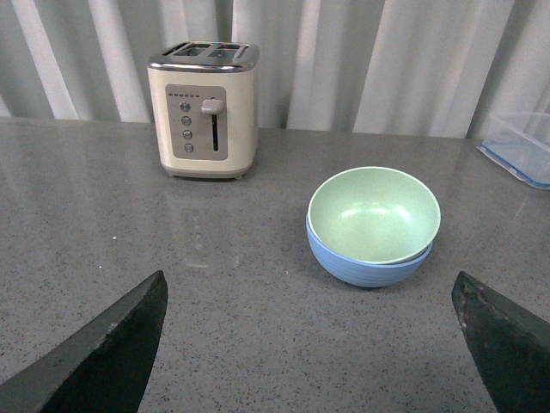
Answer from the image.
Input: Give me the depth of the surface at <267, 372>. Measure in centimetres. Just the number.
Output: 27.6
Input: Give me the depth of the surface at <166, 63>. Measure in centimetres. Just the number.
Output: 44.7
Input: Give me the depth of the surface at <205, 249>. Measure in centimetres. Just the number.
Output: 40.9
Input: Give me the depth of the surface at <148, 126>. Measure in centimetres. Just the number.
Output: 78.8
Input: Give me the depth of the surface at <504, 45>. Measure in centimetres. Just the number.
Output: 69.0
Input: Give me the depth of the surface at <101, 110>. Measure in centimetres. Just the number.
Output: 79.7
